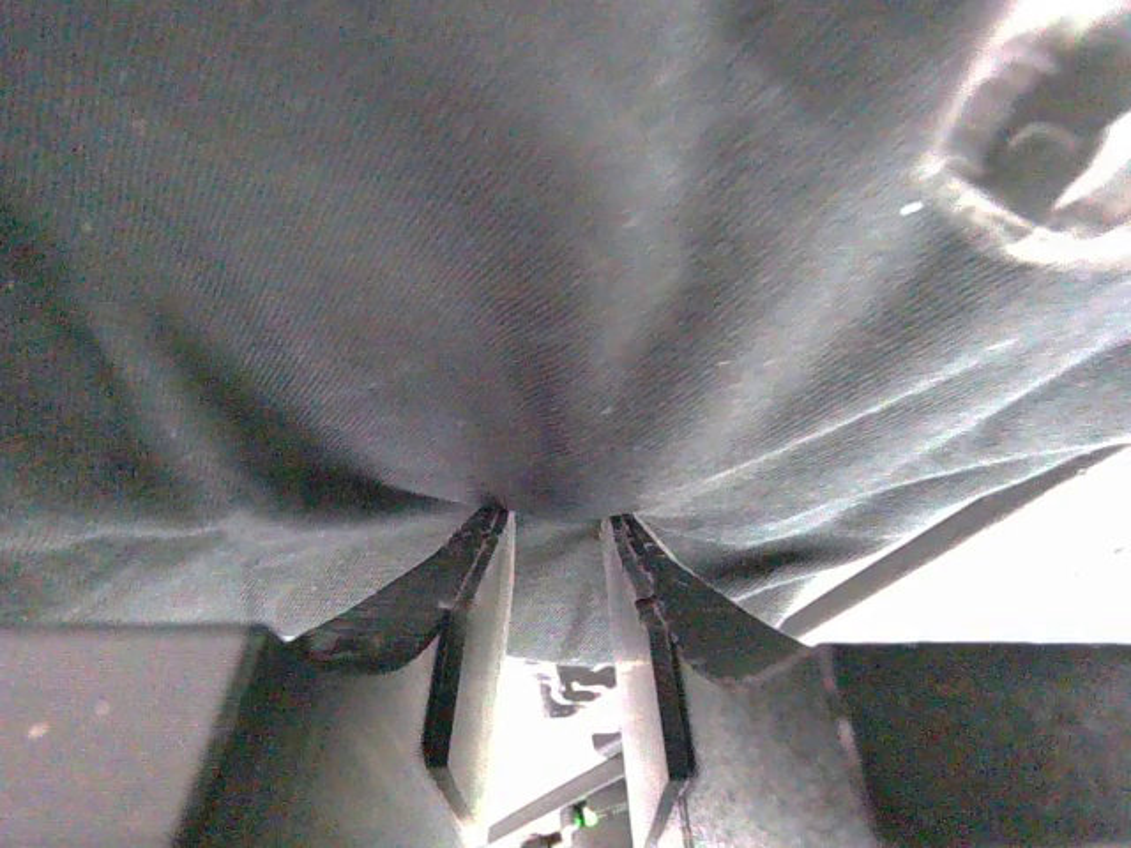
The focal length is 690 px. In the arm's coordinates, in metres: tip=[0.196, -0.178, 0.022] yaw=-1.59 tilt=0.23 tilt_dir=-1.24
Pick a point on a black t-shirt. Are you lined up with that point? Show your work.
Black t-shirt: at (532, 265)
Going straight down, the gripper lands at: (555, 505)
Gap right in the image ≈ -0.004 m
Gap up in the image ≈ 0.061 m
Image right, in the arm's axes = (cos(yaw), sin(yaw)) = (cos(-1.59), sin(-1.59)) = (-0.019, -1.000)
Image up, in the arm's axes = (-sin(yaw), cos(yaw)) = (1.000, -0.019)
Move = gap right × image right + gap up × image up = -0.004 × (-0.019, -1.000) + 0.061 × (1.000, -0.019) = (0.061, 0.003) m
Goal = tip + move = (0.196, -0.178) + (0.061, 0.003) = (0.257, -0.175) m
Length of the move = √(0.061² + 0.003²) = 0.061 m
Lined up (within 0.02 m)? 0.061 ≥ 0.02, so no
